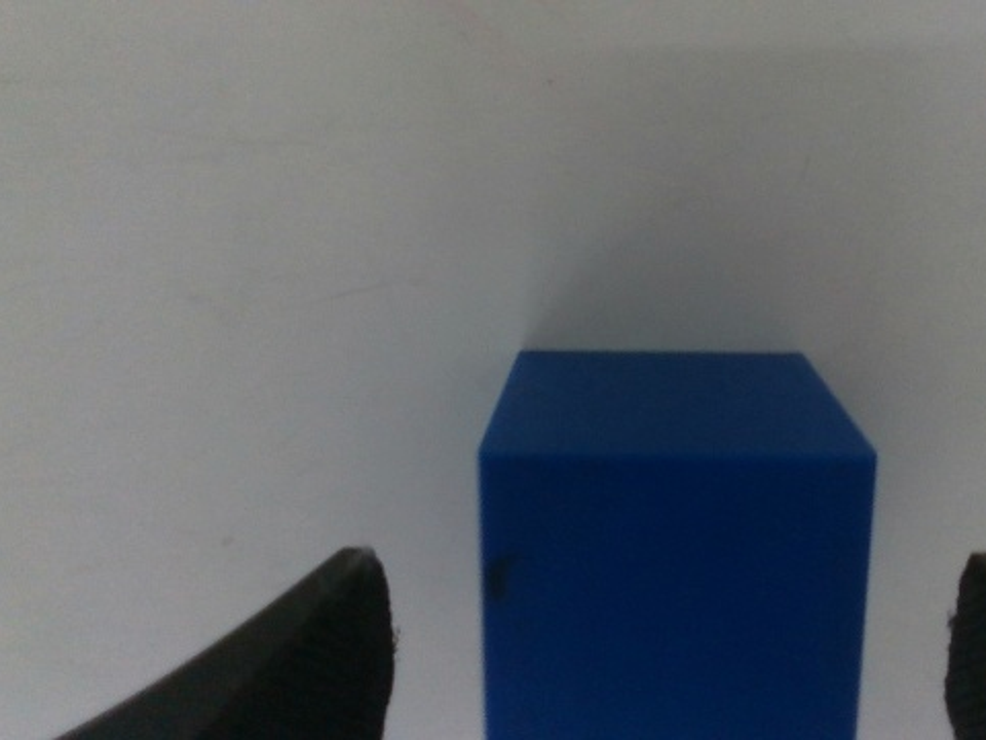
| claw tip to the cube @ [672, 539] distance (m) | 0.011 |
